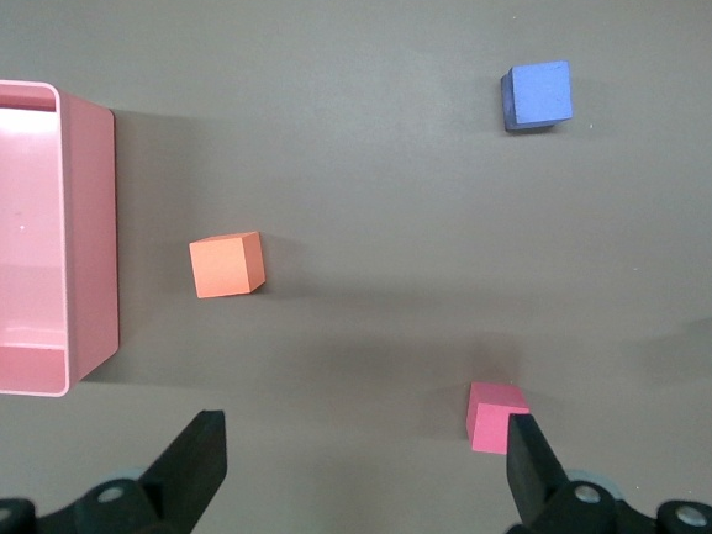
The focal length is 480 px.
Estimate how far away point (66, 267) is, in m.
0.481
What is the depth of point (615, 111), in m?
0.551
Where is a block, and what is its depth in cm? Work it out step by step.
Pixel: (226, 262)
Endpoints: (192, 269), (262, 260)
Apparent size = sqrt((262 - 192)**2 + (269 - 260)**2) = 71 px
Physical size ~ 7.7 cm
Distance from the camera = focal length * physical size / apparent size = 480 * 7.7 / 71 = 52.1 cm
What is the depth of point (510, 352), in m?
0.591
